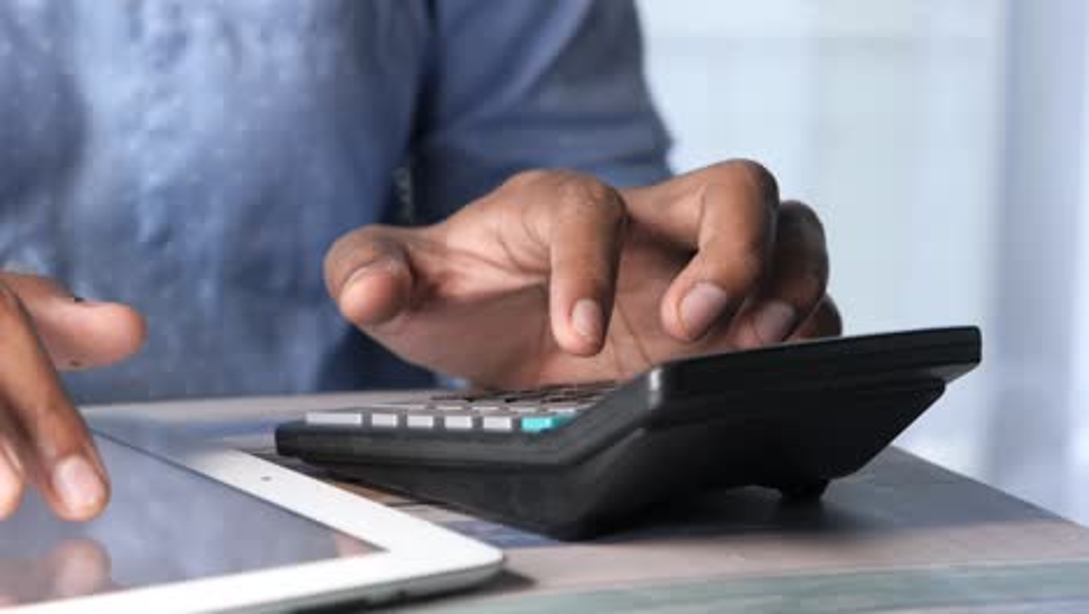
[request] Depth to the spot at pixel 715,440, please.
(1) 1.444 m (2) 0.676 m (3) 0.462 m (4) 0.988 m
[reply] (2) 0.676 m
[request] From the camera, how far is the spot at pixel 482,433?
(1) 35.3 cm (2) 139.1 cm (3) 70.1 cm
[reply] (3) 70.1 cm
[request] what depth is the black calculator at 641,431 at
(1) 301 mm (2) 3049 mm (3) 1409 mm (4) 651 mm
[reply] (4) 651 mm
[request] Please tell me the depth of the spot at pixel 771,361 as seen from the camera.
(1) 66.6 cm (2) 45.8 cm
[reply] (1) 66.6 cm
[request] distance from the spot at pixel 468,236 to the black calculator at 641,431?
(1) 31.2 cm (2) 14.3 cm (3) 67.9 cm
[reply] (1) 31.2 cm
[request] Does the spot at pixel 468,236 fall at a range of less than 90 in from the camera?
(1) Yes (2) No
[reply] (1) Yes
